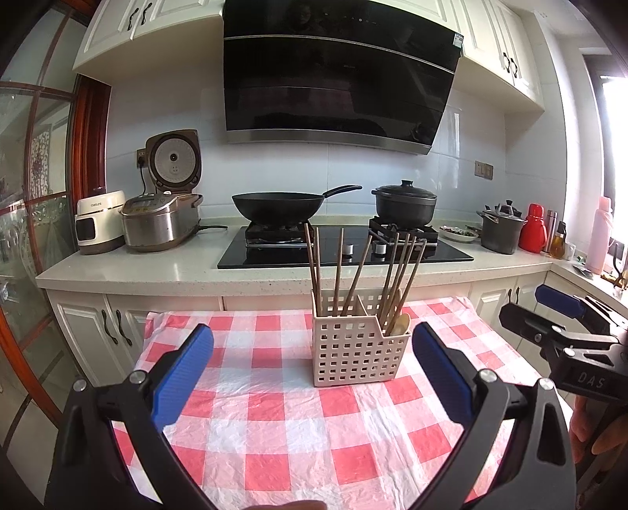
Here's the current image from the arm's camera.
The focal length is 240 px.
**Question:** How far is the spot at (x=333, y=363) from me, looking through this camera? Answer in cm. Roughly is fine.
**Answer:** Roughly 34 centimeters.

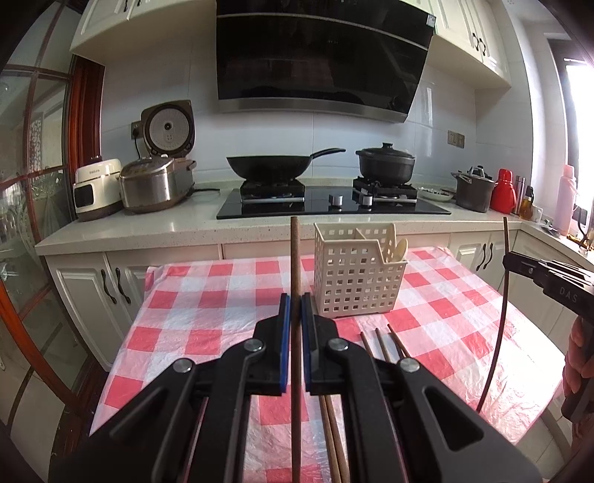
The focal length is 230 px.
**Question:** How far is the spot at (x=173, y=88) from me, looking through this camera? Answer in cm. Roughly is fine.
**Answer:** Roughly 80 centimeters.

